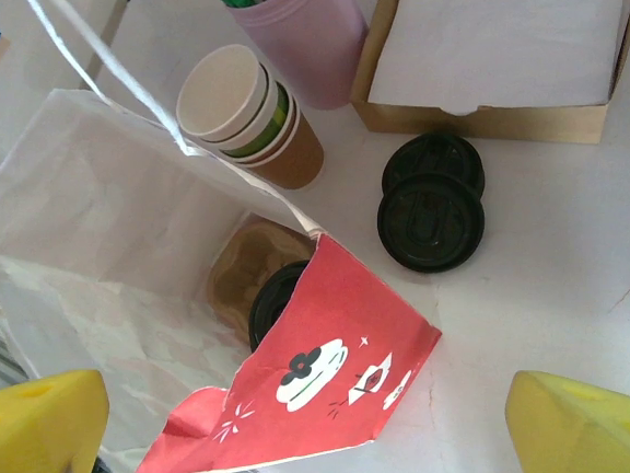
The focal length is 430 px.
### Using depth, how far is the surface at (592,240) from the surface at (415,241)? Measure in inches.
5.3 inches.

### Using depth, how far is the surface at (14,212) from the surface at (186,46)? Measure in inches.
19.0 inches.

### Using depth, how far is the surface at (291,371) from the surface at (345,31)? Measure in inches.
13.8 inches.

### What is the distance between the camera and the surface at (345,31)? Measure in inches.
16.4 inches.

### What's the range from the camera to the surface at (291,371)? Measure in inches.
7.0 inches.

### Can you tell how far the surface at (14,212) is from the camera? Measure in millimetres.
265 millimetres.

